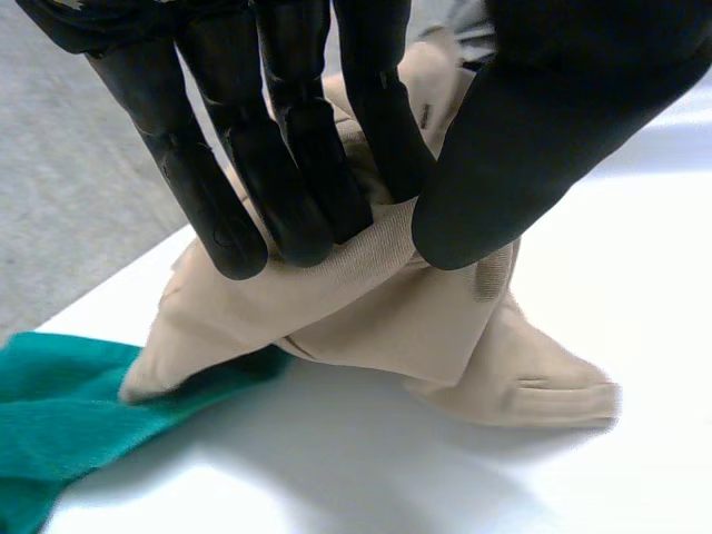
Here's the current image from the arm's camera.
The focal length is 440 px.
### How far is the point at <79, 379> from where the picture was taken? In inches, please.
15.0 inches

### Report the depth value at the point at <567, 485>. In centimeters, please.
22.7 centimeters

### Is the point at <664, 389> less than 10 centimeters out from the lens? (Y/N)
N

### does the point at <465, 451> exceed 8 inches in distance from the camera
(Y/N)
Y

